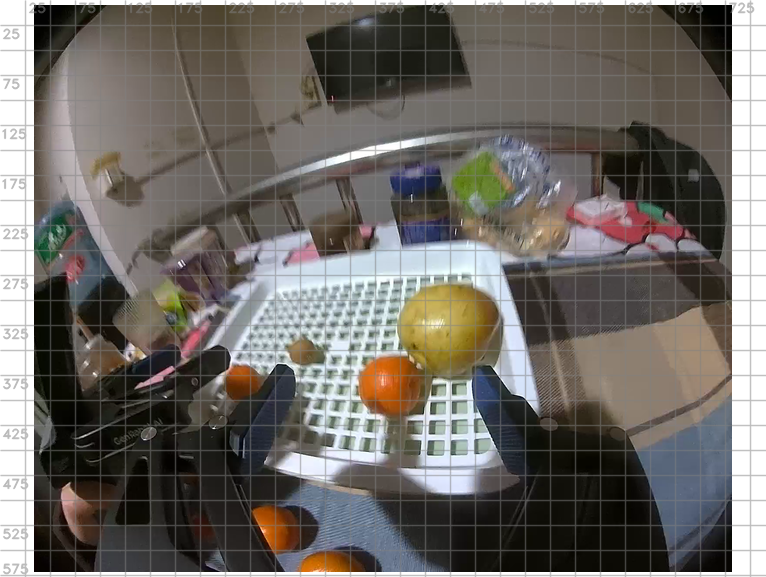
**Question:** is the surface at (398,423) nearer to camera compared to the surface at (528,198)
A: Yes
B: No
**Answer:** A

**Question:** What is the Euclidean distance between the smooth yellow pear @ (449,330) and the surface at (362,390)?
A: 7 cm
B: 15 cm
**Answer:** A

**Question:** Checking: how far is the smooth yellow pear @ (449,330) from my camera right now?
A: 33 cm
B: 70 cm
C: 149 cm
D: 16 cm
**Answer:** D

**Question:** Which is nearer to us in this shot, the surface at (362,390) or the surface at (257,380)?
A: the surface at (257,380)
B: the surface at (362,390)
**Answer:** B

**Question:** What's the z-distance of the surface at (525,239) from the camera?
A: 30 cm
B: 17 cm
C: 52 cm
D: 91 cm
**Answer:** A

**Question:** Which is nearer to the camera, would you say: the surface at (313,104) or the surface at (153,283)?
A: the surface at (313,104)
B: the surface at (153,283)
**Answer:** B

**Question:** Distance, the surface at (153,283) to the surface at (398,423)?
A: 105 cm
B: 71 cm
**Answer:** A

